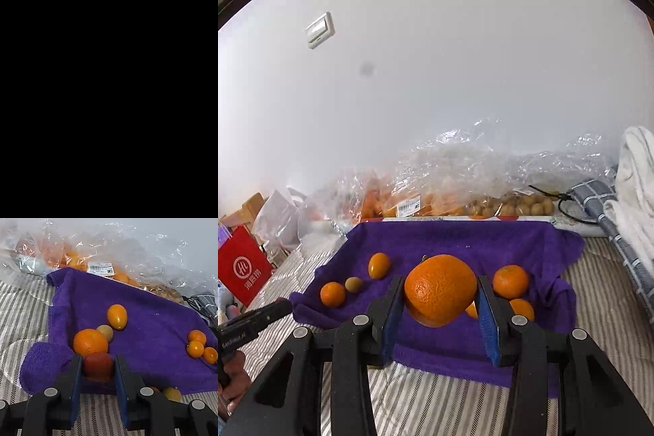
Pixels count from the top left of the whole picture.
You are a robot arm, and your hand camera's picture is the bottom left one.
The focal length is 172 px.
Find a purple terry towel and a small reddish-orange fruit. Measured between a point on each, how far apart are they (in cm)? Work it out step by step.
Purple terry towel: at (156, 334), depth ≈ 29.5 cm
Small reddish-orange fruit: at (98, 365), depth ≈ 11.0 cm
Difference in the image plane ≈ 10.5 cm
Depth difference = 29.5 - 11.0 = 18.5 cm
Straight-line distance = √(difference in the image plane² + depth difference²) = √(10.5² + 18.5²) = 21.3 cm
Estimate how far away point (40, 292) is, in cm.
27.5
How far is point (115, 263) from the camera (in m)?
0.389
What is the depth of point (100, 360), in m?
0.111
